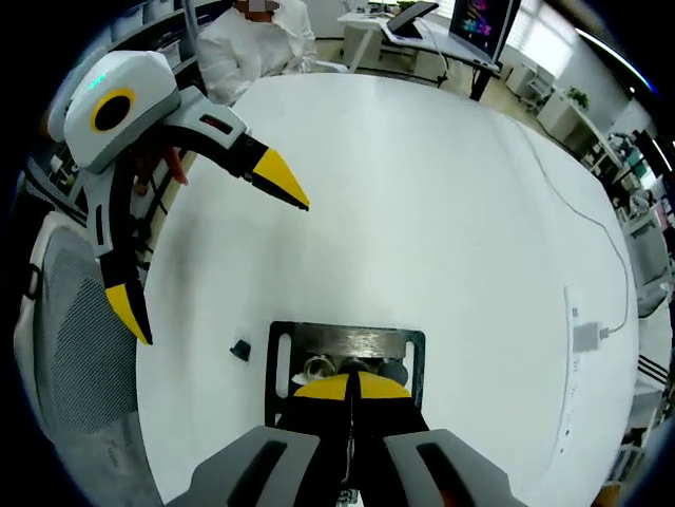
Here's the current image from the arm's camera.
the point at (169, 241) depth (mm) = 208
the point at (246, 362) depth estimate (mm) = 173
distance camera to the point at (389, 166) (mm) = 254
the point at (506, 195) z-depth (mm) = 257
